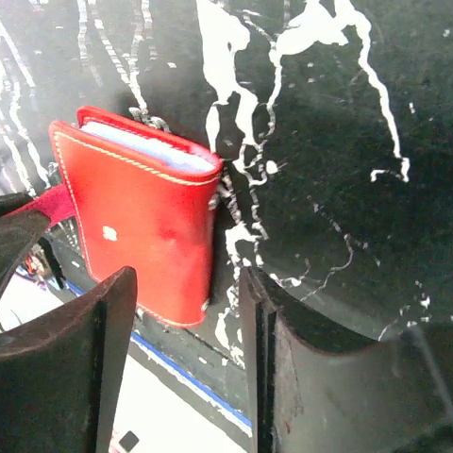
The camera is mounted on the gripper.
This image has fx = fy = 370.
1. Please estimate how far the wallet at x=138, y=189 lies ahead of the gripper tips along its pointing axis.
Approx. 2.4 cm.
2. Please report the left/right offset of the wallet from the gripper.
1.9 cm left.
